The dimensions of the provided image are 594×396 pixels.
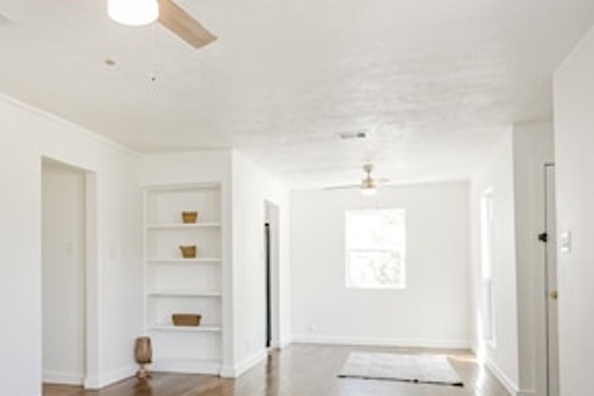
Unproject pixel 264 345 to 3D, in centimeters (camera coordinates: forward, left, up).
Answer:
(691, 47, -200)

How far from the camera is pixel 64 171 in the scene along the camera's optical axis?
525cm

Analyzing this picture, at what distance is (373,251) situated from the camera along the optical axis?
8.39 metres

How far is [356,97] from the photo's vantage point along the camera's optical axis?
4227 millimetres

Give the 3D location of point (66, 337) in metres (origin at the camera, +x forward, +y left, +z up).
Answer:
(5.14, 2.42, -1.46)

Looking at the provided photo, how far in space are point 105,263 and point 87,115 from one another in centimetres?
157

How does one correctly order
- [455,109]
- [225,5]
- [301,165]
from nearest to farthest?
1. [225,5]
2. [455,109]
3. [301,165]

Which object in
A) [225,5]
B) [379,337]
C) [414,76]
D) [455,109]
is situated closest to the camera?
[225,5]

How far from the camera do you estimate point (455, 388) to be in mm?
5282

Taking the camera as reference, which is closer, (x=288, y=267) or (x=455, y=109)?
(x=455, y=109)

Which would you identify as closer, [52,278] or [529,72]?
[529,72]

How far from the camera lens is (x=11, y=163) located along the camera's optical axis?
13.0 ft

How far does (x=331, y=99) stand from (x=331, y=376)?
3.10 meters

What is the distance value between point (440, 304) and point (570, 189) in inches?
191

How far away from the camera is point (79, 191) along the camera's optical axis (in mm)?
5266

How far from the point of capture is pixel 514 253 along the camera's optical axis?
5.04 metres

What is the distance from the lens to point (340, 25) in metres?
3.00

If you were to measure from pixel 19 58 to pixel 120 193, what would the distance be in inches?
101

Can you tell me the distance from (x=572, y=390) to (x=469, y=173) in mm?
4530

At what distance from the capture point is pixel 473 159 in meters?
6.71

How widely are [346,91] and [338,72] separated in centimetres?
39

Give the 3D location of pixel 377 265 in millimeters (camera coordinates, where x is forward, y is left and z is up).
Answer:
(8339, -1176, -1090)

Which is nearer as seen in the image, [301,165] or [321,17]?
[321,17]
